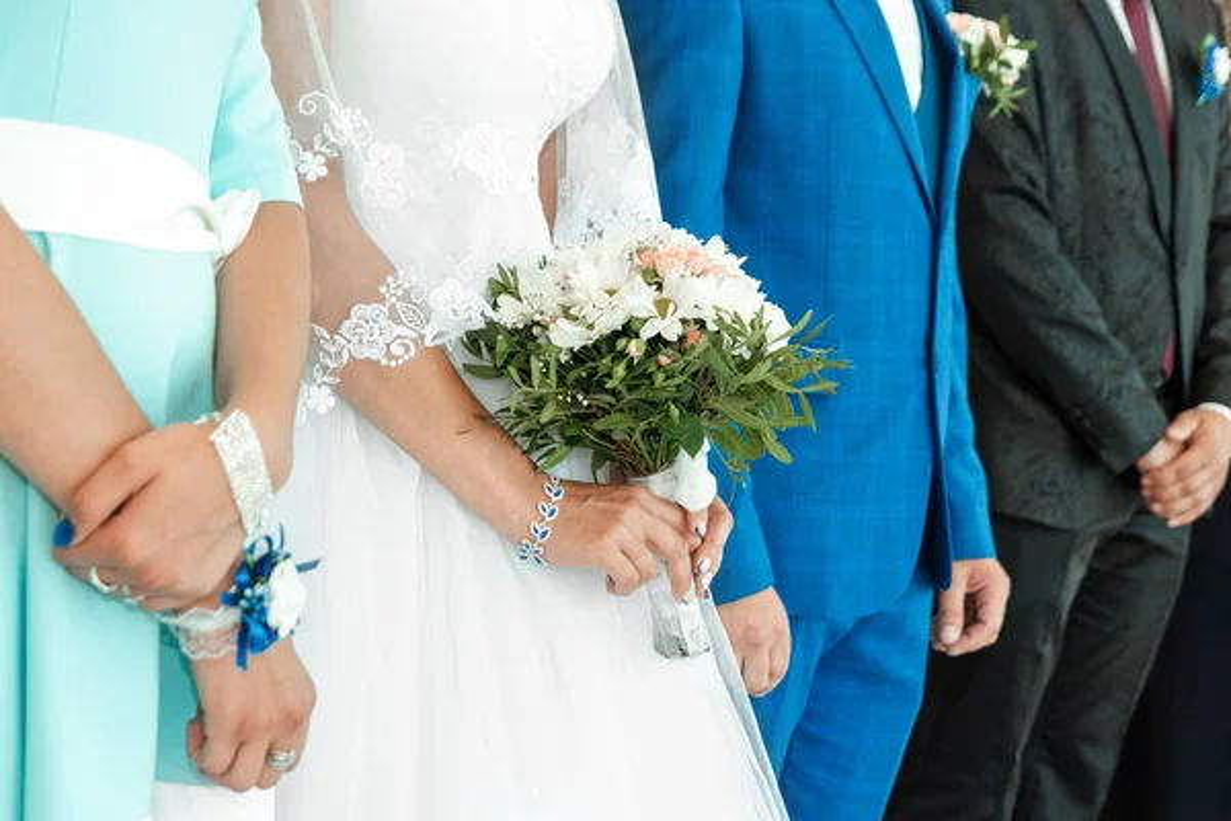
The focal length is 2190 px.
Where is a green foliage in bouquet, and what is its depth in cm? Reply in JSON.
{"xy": [653, 388], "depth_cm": 151.0}
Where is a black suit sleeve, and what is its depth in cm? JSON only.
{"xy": [1045, 286], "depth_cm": 231.3}
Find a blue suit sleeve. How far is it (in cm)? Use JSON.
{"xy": [965, 452], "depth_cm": 205.7}
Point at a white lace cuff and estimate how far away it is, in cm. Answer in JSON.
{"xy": [206, 633], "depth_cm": 129.5}
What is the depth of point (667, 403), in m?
1.523
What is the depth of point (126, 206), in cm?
127.2
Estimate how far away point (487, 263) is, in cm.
158.1
